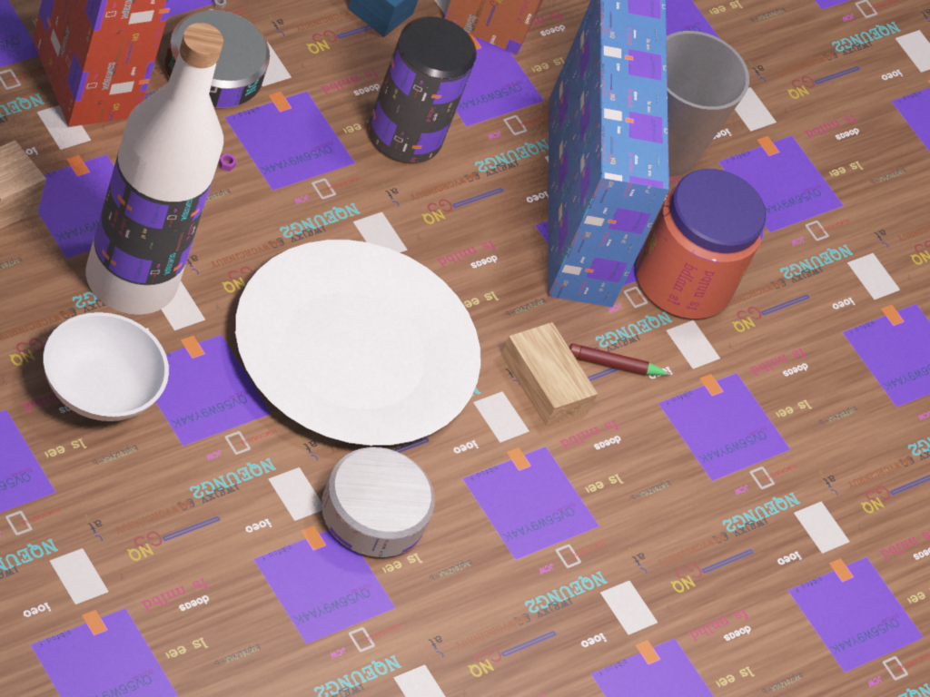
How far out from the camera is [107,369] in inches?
115.10

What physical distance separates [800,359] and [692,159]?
0.204m

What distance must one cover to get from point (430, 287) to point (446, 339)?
0.050 meters

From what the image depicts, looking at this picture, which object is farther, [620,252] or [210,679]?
[620,252]

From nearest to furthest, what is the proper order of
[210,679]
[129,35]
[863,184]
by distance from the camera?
1. [210,679]
2. [129,35]
3. [863,184]

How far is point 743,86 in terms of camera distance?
10.284 feet

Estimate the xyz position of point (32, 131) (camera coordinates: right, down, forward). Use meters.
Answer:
(-0.357, -0.179, 3.050)

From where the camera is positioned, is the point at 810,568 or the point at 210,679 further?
the point at 810,568

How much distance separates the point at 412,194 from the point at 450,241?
0.055 m

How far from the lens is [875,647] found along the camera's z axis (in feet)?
9.705

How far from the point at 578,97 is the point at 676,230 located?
0.146 meters

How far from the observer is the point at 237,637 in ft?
9.232

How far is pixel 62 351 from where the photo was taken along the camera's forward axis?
2911 mm

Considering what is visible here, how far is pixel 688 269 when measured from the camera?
3052 millimetres

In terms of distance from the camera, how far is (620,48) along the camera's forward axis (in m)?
3.042

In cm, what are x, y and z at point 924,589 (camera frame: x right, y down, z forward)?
(37.3, 19.6, 300.4)

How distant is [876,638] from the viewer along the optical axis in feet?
9.724

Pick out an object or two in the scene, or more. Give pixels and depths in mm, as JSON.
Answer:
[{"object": "bottle", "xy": [159, 184], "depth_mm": 2834}, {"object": "box", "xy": [607, 149], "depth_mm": 2974}]
